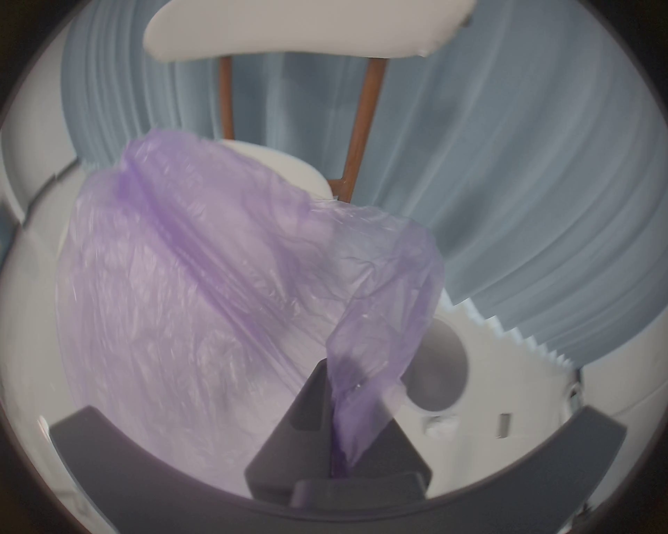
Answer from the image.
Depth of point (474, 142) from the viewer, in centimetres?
28.9 cm
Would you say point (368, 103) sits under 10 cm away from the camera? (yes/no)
no
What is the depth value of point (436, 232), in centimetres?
53.2 cm
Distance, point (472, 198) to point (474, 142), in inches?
6.1 in
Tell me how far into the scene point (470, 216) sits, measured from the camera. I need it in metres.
0.412 m
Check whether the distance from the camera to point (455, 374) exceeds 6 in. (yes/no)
yes
